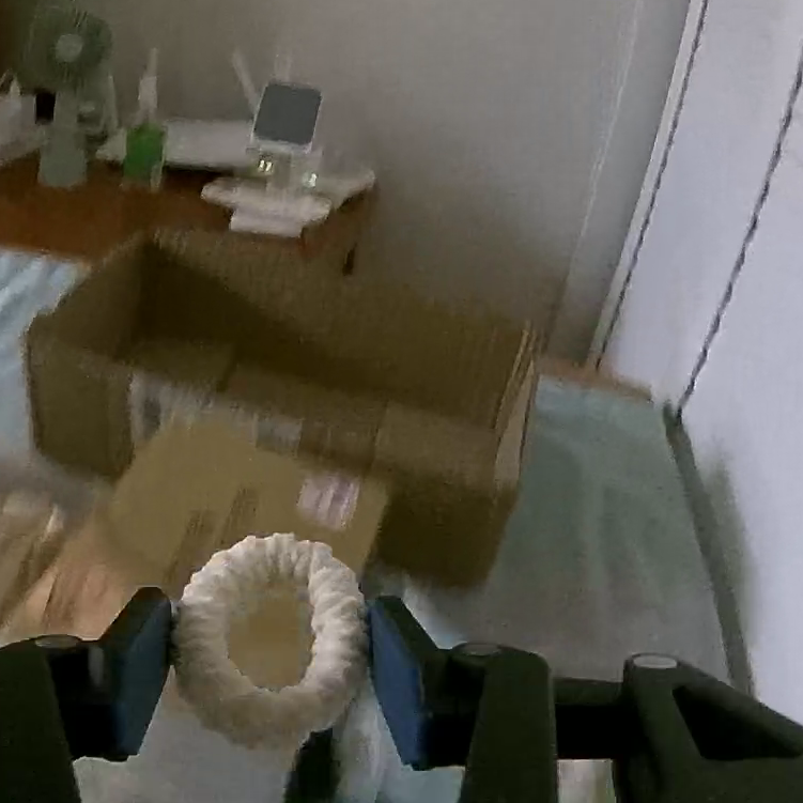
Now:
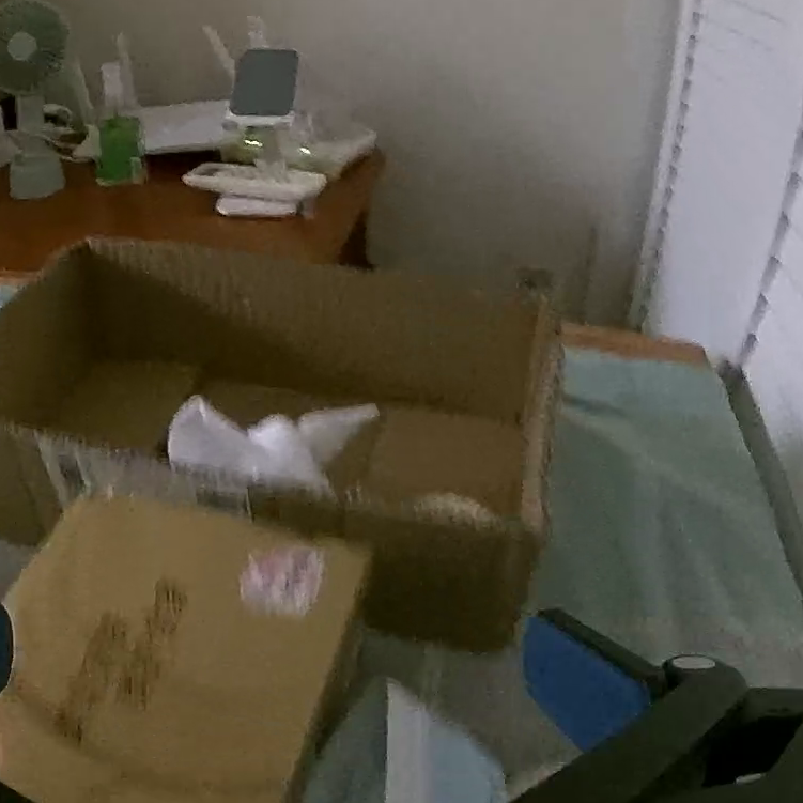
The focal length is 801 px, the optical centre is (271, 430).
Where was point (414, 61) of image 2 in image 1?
[419, 111]
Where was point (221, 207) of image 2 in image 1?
[233, 223]
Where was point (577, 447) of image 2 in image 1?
[540, 449]
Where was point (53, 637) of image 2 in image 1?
[157, 519]
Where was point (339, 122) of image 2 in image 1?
[344, 159]
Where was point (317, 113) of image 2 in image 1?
[325, 148]
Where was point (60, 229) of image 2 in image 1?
[78, 221]
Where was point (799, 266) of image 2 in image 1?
[737, 327]
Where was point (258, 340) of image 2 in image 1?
[288, 332]
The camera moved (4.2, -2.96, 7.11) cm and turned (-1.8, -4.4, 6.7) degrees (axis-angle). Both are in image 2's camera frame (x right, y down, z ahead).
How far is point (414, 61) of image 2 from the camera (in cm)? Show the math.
Match in image 1: (419, 111)
Lens distortion: too large to triangulate
Depth by eye ≈ 83.4 cm
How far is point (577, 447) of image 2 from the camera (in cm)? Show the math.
Match in image 1: (540, 449)
Lens distortion: too large to triangulate
Depth by eye ≈ 34.1 cm
